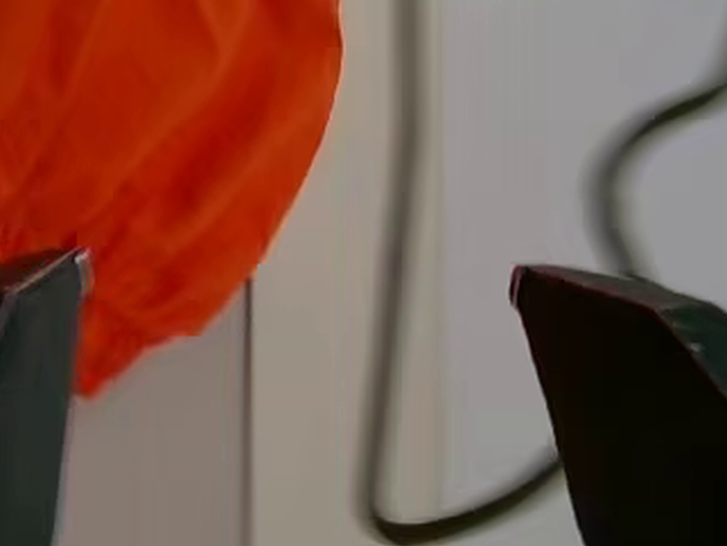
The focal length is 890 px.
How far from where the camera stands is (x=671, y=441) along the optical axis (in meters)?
0.078

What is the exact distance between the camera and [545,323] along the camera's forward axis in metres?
0.104

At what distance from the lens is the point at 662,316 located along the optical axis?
3.13 inches

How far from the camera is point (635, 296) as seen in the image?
8.5cm

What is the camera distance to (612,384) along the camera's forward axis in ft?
0.288

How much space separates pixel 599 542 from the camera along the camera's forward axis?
0.300 ft

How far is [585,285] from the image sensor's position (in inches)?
3.72

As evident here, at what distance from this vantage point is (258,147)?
284 mm

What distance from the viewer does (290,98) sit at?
0.296 metres
